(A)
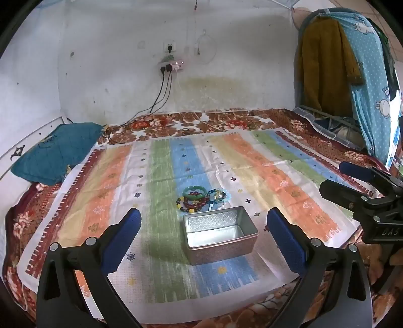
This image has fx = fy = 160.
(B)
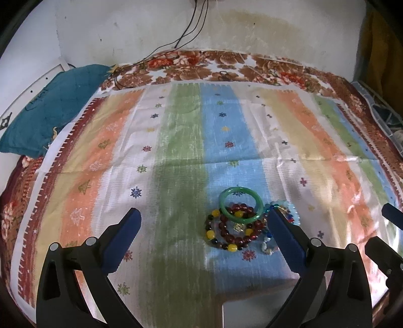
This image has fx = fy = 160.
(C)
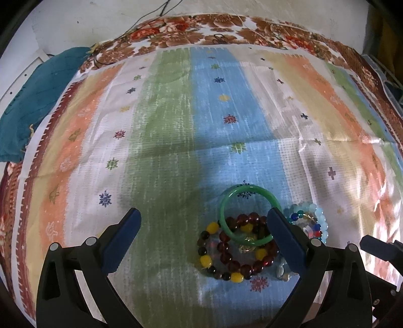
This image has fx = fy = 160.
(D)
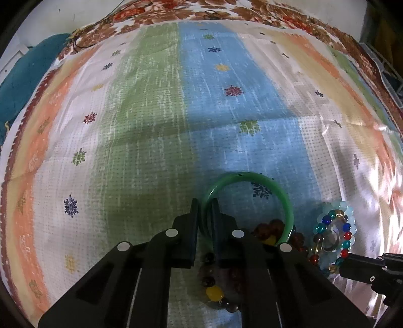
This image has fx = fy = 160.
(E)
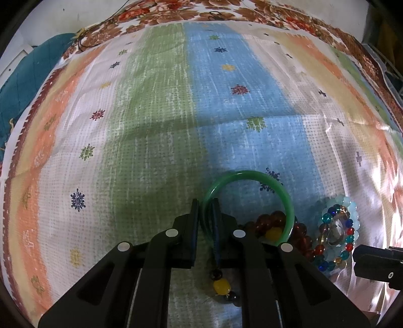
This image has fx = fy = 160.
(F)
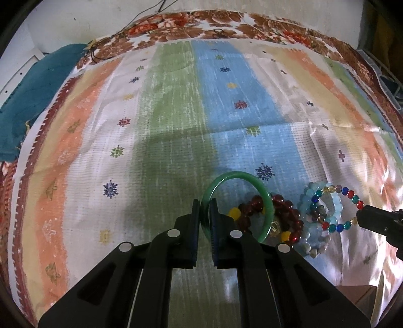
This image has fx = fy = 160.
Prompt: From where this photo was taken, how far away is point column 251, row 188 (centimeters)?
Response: 16.6 cm

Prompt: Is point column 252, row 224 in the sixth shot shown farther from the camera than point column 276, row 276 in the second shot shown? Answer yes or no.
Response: no

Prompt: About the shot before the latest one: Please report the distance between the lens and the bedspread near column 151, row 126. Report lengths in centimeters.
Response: 15.0 cm

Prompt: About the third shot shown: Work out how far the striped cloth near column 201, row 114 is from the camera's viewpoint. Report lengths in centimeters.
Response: 24.3 cm

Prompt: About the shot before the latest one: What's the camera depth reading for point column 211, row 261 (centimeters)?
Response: 10.2 cm

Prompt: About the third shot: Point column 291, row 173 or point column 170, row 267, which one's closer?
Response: point column 170, row 267

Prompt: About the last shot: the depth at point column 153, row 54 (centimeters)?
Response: 33.2 cm

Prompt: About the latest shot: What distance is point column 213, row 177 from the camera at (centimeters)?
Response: 17.3 cm

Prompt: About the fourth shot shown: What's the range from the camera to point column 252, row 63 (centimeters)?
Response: 19.3 cm

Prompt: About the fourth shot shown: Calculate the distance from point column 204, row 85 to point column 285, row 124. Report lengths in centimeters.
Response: 10.4 cm

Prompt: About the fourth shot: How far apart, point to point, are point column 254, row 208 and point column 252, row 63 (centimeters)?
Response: 21.1 cm

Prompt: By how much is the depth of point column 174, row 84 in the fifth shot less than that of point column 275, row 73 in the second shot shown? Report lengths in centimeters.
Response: 44.3 cm

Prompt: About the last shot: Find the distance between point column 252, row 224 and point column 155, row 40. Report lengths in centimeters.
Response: 60.8 cm

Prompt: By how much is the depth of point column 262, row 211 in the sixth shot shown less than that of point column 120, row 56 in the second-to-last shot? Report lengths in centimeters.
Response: 6.6 cm

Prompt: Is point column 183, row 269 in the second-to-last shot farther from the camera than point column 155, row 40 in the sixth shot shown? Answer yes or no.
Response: no

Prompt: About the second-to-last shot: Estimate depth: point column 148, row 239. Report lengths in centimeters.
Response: 10.8 cm

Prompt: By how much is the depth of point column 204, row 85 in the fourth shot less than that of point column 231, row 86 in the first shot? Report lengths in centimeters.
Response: 92.7 cm

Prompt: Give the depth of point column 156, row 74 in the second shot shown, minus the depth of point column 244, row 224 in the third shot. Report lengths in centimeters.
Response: 44.6 cm

